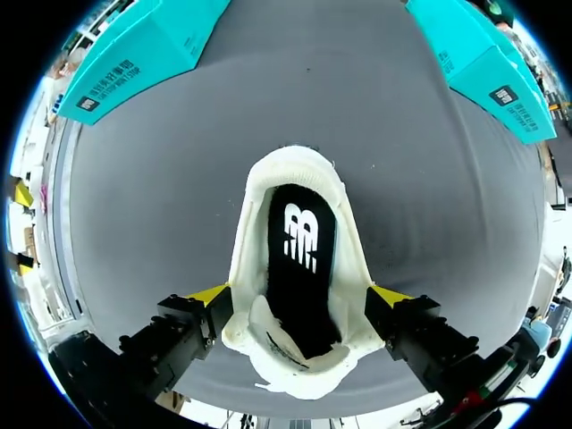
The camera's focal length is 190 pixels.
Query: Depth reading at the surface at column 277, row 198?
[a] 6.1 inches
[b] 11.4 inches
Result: [a]
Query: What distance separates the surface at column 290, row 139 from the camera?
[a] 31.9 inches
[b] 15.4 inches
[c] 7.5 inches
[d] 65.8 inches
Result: [c]
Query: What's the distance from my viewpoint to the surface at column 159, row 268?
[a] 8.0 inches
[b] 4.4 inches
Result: [a]
